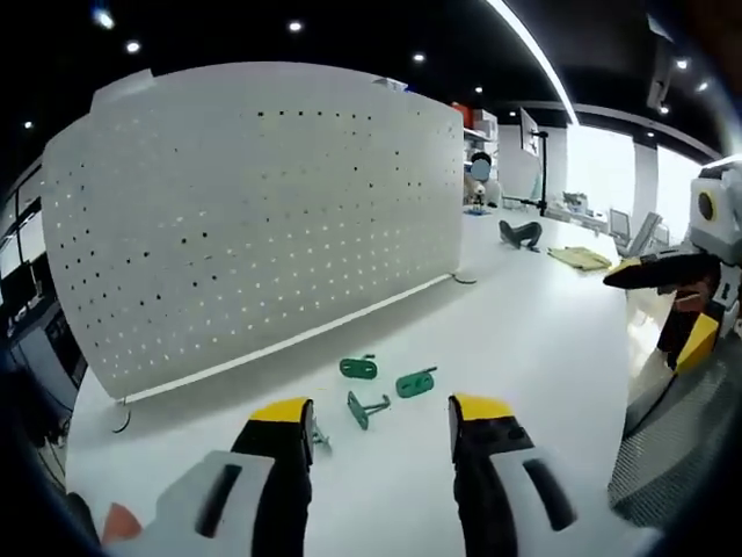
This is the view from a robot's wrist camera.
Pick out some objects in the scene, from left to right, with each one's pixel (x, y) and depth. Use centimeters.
1. green plastic hook: [361, 413]; 21.3 cm
2. green plastic hook: [364, 368]; 27.1 cm
3. green plastic hook: [410, 385]; 25.3 cm
4. white shelf: [468, 134]; 332.1 cm
5. computer monitor: [529, 128]; 141.2 cm
6. dark gray curved object: [531, 231]; 75.2 cm

